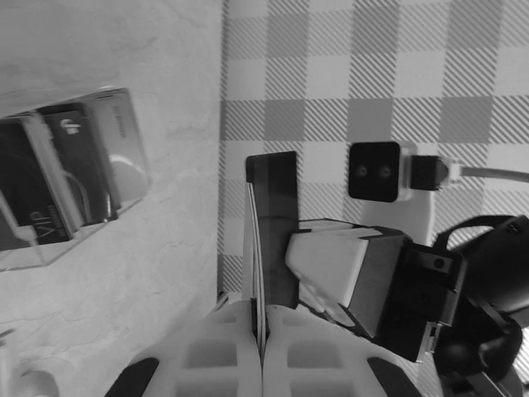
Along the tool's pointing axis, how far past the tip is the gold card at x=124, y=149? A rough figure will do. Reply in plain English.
Still 184mm.
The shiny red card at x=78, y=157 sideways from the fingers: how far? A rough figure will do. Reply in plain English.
Roughly 130mm to the left.
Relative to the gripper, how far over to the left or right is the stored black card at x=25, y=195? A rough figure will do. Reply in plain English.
Probably 149mm to the left.
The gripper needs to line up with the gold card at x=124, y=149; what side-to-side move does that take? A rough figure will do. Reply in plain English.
Estimate: 109mm to the left.
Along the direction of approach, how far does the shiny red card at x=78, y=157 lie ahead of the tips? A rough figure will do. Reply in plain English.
Looks like 154mm.
